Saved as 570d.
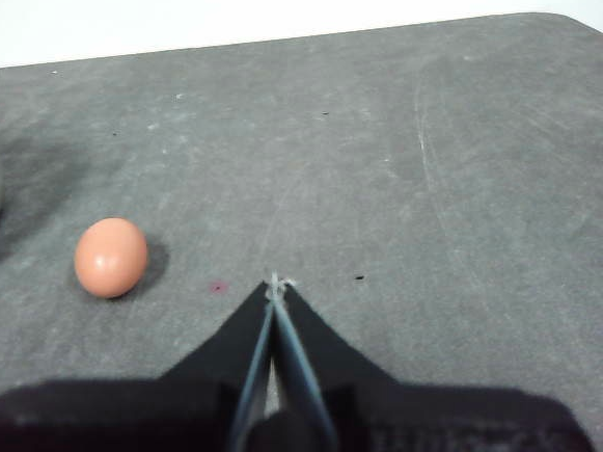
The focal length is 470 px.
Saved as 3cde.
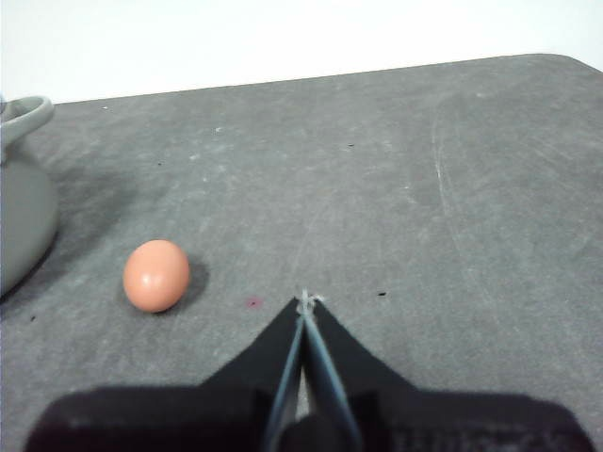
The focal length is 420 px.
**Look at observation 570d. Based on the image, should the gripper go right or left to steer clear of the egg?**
Right.

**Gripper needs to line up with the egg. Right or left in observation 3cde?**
Left.

